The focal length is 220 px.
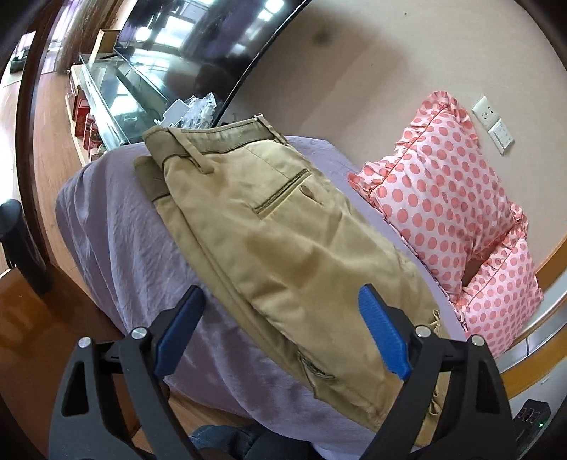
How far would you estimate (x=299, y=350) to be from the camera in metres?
0.10

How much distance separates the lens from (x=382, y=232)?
14.16 inches

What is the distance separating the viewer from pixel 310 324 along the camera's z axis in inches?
3.93

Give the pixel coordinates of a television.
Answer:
(198, 42)

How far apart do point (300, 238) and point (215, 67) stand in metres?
0.68

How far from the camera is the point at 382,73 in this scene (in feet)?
1.52

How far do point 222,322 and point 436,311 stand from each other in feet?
1.04

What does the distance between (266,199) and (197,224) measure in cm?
6.3

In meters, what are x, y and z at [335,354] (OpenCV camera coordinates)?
(0.026, 0.062, 0.095)

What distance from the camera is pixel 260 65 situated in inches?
23.68

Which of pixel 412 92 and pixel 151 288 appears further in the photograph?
pixel 412 92

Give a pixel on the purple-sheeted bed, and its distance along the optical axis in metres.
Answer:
(117, 226), 0.118 metres

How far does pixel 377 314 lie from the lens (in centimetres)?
9.0

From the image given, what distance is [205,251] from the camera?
106 millimetres

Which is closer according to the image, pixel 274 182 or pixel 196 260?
pixel 196 260

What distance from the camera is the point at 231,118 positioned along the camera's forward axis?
71.9 cm

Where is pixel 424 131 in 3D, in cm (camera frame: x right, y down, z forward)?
(36.8, -26.3, 43.6)

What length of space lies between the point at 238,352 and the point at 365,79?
70.4 centimetres

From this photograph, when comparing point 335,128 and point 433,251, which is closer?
point 433,251

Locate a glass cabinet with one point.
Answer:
(117, 96)
